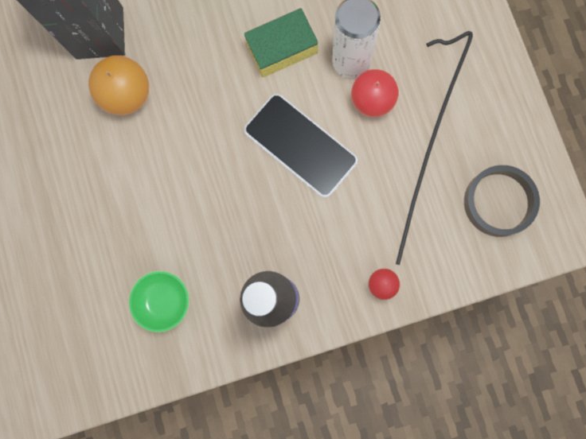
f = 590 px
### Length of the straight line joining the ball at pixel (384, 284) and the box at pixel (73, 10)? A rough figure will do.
491 mm

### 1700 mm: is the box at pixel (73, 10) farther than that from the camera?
No

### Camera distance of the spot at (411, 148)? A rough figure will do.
793 mm

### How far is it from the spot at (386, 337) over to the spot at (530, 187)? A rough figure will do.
841 mm

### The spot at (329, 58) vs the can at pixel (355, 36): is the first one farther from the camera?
Yes

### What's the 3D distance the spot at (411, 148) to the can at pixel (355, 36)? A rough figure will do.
184 mm

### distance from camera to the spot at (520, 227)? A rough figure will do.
749 mm

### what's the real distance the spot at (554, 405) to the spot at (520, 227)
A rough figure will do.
936 mm

